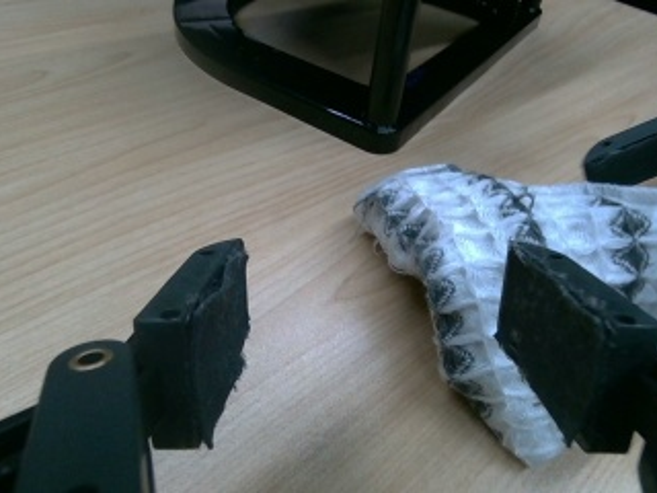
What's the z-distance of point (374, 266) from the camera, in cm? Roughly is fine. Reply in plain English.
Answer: In camera coordinates, point (374, 266) has a depth of 18 cm.
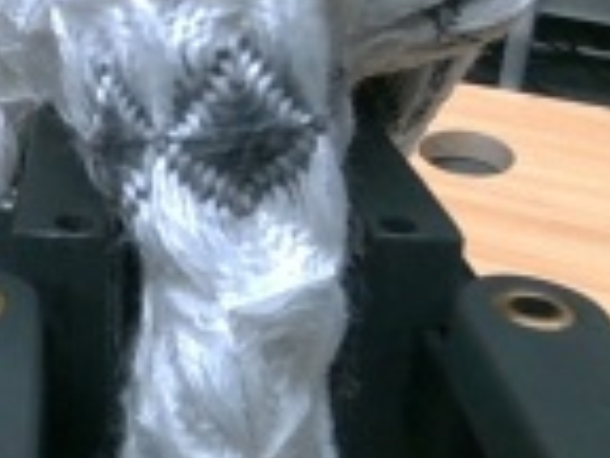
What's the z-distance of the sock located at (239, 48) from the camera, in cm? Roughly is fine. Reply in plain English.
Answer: In camera coordinates, the sock located at (239, 48) has a depth of 7 cm.
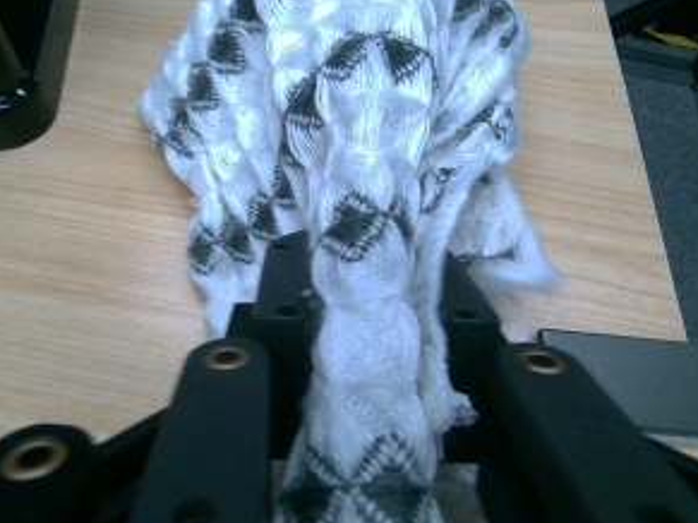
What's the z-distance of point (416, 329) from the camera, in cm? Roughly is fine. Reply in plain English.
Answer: In camera coordinates, point (416, 329) has a depth of 8 cm.
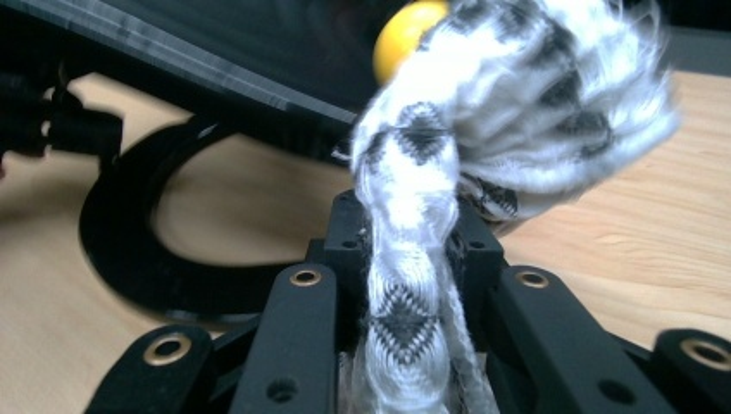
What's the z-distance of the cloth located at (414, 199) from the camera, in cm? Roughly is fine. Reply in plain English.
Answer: In camera coordinates, the cloth located at (414, 199) has a depth of 7 cm.
